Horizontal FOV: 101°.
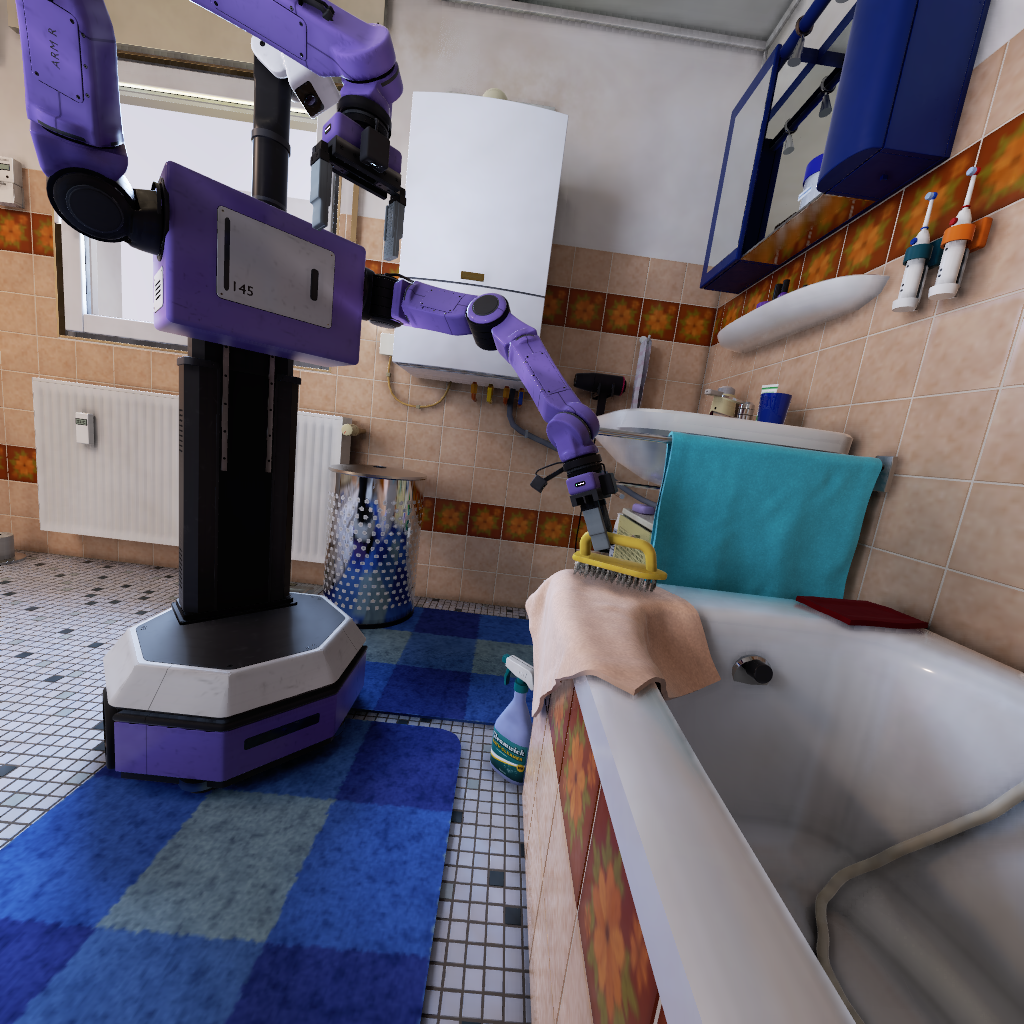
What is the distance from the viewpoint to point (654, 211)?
168.6 centimetres

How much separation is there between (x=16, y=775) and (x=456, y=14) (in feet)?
8.499

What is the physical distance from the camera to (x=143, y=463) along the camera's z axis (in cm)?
169.6

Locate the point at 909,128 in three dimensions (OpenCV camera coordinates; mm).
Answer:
(773, -745, 819)

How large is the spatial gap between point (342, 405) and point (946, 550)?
189.6cm

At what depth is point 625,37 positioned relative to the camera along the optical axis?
1588 mm

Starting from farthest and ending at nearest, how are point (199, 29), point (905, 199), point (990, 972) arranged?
point (199, 29)
point (905, 199)
point (990, 972)

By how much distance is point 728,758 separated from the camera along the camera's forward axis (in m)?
0.712

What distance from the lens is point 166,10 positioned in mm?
1533

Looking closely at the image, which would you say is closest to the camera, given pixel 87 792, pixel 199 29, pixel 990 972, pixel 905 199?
pixel 990 972

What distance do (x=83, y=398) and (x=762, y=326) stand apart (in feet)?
8.066

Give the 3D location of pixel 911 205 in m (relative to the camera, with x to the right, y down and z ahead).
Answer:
(0.854, -0.656, 0.901)

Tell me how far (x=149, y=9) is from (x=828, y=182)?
237.6 centimetres

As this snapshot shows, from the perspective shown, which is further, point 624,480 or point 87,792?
point 624,480

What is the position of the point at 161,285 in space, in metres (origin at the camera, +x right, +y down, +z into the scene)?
(-0.591, -0.382, 0.710)

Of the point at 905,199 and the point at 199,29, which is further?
the point at 199,29

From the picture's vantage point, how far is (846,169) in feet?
2.928

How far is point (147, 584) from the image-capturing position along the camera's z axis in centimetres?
170.2

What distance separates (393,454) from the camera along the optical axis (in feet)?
6.001

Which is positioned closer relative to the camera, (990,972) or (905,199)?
(990,972)

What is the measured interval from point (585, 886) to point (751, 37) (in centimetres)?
257.3

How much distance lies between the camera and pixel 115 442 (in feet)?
5.518

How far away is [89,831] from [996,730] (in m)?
1.397
